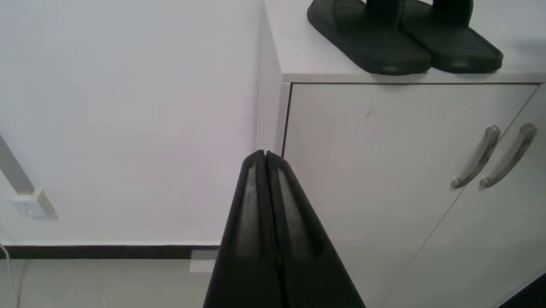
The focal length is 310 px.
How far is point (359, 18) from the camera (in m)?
0.324
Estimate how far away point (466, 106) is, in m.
0.299
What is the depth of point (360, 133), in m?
0.313
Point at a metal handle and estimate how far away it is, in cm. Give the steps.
Pixel: (528, 132)
Edges: (487, 187), (533, 126)
Size in pixels = √((533 - 487)² + (187 - 126)²) = 76 px
True size ≈ 8.4 cm
Distance from the camera = focal length · true size / size in pixels = 310 · 8.4 / 76 = 34.3 cm
